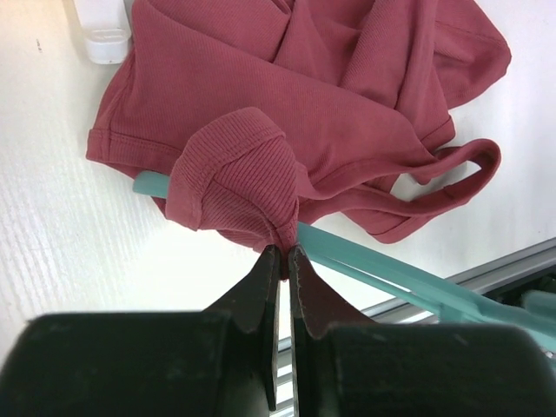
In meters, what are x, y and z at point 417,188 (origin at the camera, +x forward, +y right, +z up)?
(0.347, 0.138, 0.021)

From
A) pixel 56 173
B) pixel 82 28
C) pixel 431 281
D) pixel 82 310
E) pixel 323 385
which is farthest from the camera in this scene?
pixel 82 310

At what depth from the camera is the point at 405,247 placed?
1.175 ft

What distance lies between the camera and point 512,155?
0.386 m

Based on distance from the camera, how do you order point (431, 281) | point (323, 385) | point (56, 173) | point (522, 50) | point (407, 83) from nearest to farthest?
point (323, 385)
point (431, 281)
point (56, 173)
point (407, 83)
point (522, 50)

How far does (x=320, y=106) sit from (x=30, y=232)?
8.85 inches

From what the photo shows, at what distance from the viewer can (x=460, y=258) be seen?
0.391 m

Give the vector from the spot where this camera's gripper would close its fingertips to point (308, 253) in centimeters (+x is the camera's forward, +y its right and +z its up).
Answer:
(1.0, 1.1, -0.2)

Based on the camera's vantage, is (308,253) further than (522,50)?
No

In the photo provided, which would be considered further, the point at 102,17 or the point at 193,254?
the point at 193,254

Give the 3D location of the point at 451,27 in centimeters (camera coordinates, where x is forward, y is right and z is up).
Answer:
(30.7, 15.5, 16.6)

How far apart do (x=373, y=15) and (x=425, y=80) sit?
0.245 feet

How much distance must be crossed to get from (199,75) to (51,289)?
0.191 m

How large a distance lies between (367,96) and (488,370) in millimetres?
263

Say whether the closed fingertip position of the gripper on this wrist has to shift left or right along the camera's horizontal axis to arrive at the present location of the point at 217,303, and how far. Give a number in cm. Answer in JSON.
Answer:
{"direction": "left", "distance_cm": 1.7}

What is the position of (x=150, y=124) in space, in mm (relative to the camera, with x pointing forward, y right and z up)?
(231, -90, 58)

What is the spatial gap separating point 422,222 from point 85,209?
0.959ft

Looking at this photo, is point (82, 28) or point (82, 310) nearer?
point (82, 28)

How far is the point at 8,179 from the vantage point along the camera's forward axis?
0.228m

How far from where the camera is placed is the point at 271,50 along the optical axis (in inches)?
9.51

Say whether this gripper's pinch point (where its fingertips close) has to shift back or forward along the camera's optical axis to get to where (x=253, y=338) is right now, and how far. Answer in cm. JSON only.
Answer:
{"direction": "back", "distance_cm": 10.5}

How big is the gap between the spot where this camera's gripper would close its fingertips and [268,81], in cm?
13.1

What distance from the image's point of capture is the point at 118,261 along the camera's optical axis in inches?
10.36

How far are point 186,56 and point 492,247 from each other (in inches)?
15.54

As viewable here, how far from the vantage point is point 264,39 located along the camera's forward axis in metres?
0.236

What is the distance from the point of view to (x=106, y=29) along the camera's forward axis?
0.214 meters

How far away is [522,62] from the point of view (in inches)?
14.34
